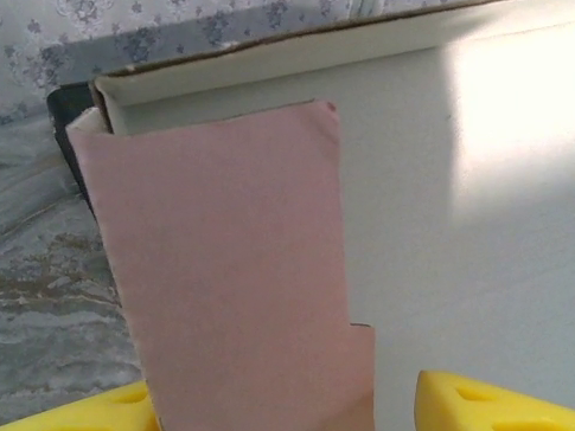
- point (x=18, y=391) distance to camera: 0.307 m.
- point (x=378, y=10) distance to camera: 0.823 m.
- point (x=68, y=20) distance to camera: 0.493 m.
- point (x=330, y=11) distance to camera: 0.787 m.
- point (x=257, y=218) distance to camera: 0.067 m.
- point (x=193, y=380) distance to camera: 0.069 m.
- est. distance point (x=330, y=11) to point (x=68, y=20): 0.445 m.
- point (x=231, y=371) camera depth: 0.070 m.
